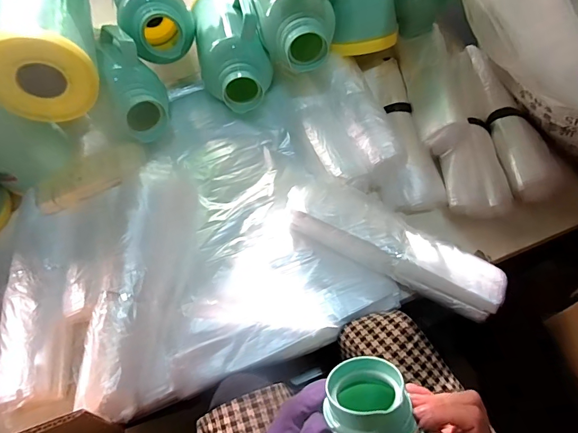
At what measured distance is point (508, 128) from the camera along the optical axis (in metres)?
0.626

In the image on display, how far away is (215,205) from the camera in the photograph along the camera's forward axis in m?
0.621

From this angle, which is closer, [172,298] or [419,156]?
[172,298]

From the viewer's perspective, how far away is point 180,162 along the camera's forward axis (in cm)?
65.7

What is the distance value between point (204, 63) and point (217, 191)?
230 mm

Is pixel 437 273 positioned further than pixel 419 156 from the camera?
No

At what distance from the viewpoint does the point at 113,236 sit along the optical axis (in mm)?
565

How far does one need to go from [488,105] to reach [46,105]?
2.237ft

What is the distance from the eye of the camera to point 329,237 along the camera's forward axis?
1.878 ft

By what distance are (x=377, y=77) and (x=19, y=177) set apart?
0.636 metres

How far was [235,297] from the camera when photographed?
0.550 metres

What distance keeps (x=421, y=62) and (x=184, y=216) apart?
0.501 meters

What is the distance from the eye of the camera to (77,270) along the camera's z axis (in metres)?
0.586

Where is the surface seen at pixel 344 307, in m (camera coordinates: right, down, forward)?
(0.080, 0.128, 0.551)

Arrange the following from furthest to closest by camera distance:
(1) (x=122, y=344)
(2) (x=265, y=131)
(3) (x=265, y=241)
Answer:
(2) (x=265, y=131)
(3) (x=265, y=241)
(1) (x=122, y=344)

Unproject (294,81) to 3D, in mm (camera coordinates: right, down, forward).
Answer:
(13, -246, 716)

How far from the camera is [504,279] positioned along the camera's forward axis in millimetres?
521

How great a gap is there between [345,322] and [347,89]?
393 mm

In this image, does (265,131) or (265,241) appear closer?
(265,241)

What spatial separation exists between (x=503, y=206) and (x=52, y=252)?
684 millimetres

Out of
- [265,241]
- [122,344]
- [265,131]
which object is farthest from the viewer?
[265,131]

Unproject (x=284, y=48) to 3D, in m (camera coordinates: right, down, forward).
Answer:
(-0.005, -0.267, 0.623)

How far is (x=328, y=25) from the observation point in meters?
0.632
